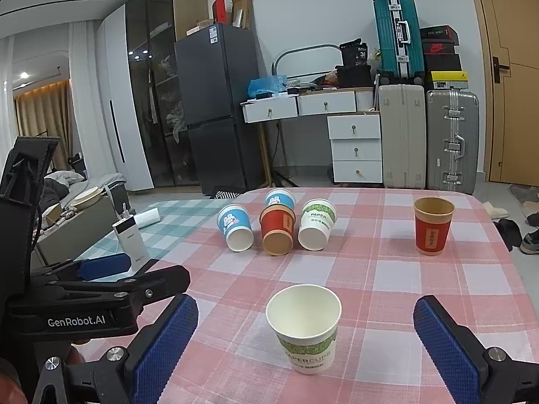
1. Suppose a light puff of air blows the white-green cup at x=316, y=225 slightly toward the camera's right. Do the white-green cup at x=316, y=225 and the red cup at x=433, y=225 end up closer together or further apart?
(A) closer together
(B) further apart
(A) closer together
2. For the red cup at x=433, y=225 to have a smaller x coordinate than the white-green cup at x=316, y=225, which way must the x-axis increase across the image: left or right?
(A) right
(B) left
(B) left
